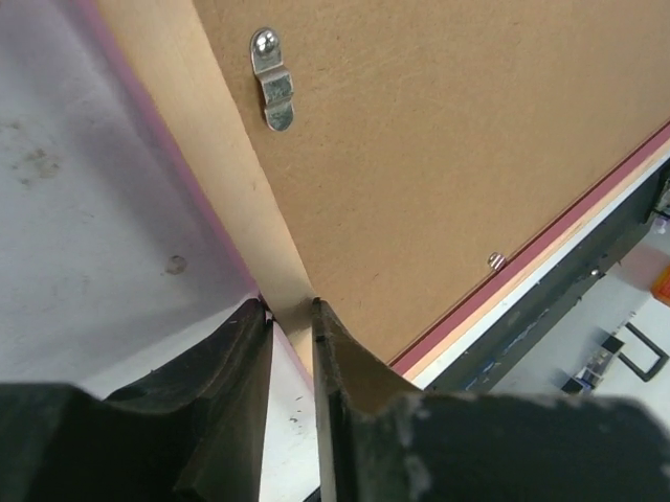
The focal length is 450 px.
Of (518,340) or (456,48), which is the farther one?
(518,340)

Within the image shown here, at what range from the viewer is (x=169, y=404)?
0.063 metres

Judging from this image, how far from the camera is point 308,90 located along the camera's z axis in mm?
121

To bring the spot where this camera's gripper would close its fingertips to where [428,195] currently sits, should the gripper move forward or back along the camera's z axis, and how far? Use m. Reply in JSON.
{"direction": "forward", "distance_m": 0.041}

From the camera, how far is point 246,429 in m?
0.089

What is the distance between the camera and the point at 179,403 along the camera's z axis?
6.2 centimetres

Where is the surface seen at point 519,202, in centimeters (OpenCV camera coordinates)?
(10.1, -2.7, 25.7)

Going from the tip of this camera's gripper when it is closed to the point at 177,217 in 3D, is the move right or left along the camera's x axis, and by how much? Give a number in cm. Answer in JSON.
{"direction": "left", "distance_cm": 2.7}

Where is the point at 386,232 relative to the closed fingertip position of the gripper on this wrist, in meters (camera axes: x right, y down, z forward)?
(0.036, -0.026, 0.036)

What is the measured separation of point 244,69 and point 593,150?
26.1 cm

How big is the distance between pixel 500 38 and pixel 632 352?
236.6cm

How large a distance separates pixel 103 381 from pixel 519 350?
0.411m

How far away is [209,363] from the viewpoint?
0.286 ft

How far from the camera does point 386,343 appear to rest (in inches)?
9.43

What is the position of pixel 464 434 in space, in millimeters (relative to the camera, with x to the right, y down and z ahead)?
(9, 13, 32)

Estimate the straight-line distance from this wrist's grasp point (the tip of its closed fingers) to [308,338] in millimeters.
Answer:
32

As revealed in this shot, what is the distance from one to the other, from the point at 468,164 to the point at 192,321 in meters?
0.131

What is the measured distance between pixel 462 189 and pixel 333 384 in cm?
14.9

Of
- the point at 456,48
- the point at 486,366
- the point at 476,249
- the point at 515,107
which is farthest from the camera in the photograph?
the point at 486,366

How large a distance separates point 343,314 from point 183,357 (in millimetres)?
110

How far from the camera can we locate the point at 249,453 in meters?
0.095

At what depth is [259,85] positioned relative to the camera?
0.362 ft

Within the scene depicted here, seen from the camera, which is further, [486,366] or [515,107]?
[486,366]

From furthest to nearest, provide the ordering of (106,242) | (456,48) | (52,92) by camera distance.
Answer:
(456,48) > (106,242) > (52,92)

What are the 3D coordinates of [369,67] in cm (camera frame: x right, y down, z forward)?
(1.0, -5.3, 13.1)

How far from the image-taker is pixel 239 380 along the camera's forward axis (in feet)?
0.266

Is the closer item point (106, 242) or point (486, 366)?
point (106, 242)
